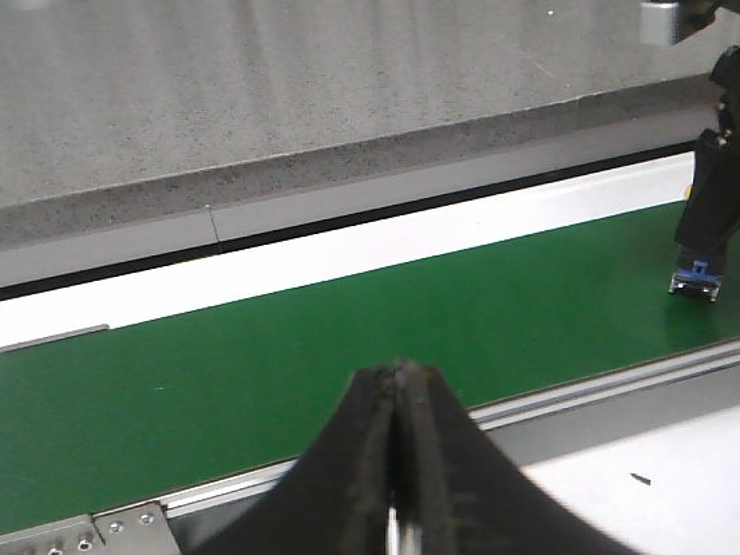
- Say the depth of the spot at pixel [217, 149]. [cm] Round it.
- about 62 centimeters
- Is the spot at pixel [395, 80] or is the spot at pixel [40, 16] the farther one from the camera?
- the spot at pixel [40, 16]
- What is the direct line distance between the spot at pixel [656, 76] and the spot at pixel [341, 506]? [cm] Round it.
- about 71 centimeters
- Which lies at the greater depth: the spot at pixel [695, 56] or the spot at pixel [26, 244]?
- the spot at pixel [695, 56]
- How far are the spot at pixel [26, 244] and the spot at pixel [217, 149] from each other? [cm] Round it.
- about 19 centimeters
